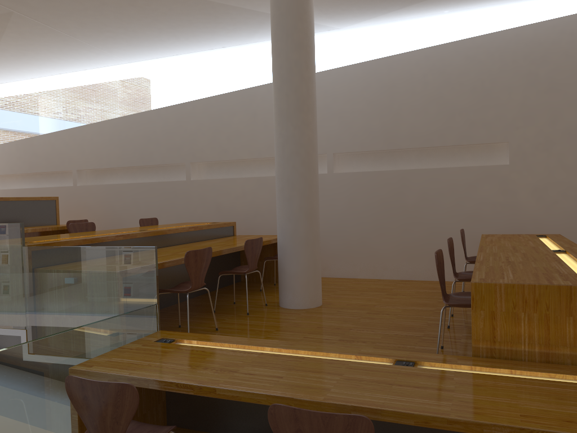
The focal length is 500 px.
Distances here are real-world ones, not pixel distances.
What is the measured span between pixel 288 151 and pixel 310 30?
118 cm

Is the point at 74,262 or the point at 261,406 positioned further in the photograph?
the point at 74,262

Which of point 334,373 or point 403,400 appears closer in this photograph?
point 403,400

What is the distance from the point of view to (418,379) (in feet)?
7.32

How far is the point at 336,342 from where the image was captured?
12.0 ft

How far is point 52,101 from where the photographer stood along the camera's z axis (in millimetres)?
8510

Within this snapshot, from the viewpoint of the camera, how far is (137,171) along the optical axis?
8.02 meters

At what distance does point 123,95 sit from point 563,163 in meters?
6.30

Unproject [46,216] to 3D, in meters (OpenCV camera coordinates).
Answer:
(-3.49, 0.00, 7.20)

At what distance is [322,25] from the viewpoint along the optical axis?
6342 mm

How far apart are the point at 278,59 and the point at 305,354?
10.0 feet

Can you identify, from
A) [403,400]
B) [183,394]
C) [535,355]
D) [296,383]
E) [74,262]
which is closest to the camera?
[403,400]

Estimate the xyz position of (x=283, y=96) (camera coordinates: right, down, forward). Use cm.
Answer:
(-5, -114, 475)

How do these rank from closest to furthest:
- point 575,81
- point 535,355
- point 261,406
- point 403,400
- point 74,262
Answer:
1. point 403,400
2. point 535,355
3. point 261,406
4. point 74,262
5. point 575,81

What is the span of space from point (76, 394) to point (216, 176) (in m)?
5.51

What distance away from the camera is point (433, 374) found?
230cm

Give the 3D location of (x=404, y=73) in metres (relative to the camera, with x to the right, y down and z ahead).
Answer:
(1.44, -1.76, 6.17)

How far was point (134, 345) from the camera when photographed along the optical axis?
2.91 metres

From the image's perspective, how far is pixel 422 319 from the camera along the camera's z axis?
14.0ft

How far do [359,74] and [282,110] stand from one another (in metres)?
2.05

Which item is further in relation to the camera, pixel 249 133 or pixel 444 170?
pixel 249 133

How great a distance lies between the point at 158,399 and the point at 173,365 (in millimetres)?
749

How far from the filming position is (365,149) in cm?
640
